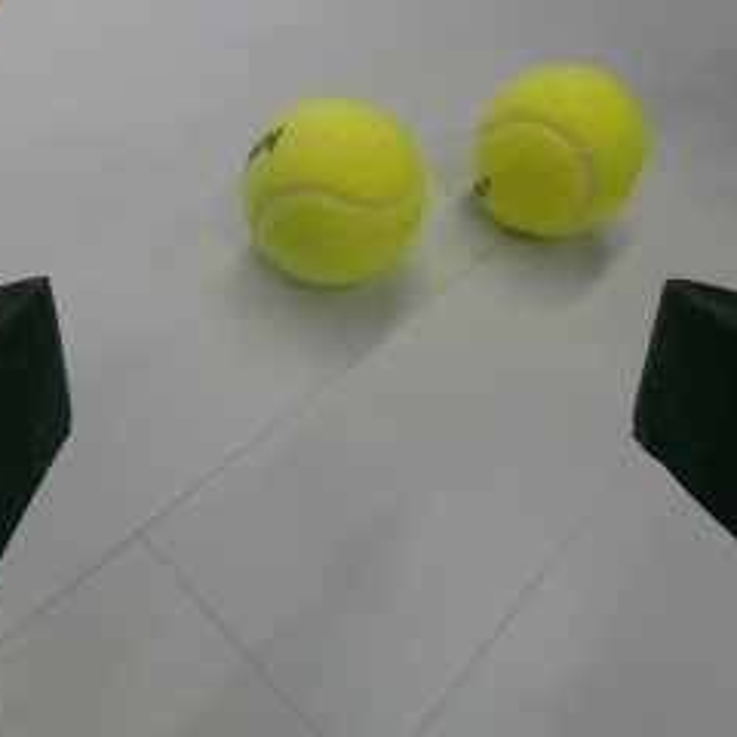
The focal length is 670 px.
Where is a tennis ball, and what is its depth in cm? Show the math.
Location: (336, 188)
Edges: (334, 99), (334, 284)
Size in the image = 284 - 99 = 185 px
Physical size ≈ 6.1 cm
Depth = focal length * physical size / size in the image = 670 * 6.1 / 185 = 22.1 cm
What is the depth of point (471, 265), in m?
0.273
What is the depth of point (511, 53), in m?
0.378
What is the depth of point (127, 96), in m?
0.322
